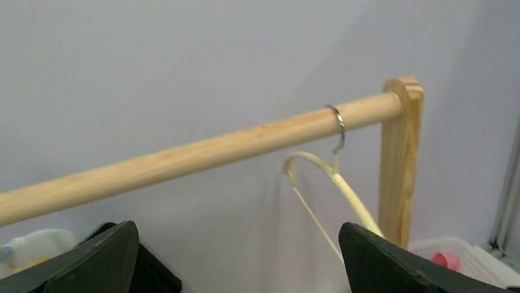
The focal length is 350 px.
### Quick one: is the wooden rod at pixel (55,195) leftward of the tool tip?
yes

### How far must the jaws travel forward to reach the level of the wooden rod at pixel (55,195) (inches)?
The gripper's remaining advance to be level with the wooden rod at pixel (55,195) is 4.3 in.

